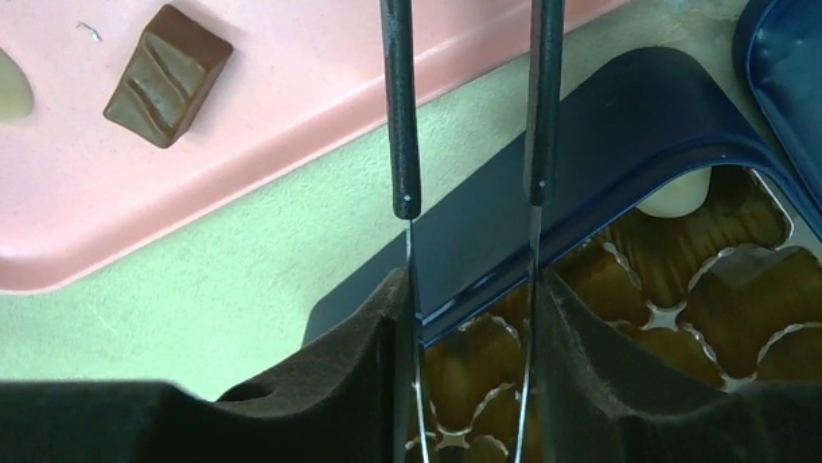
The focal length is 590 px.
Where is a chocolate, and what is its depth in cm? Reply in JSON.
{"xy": [178, 61], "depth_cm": 15.4}
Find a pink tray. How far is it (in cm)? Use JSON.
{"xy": [39, 195], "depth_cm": 19.6}
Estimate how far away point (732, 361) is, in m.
0.186
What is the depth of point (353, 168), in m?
0.197
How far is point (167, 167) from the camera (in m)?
0.190
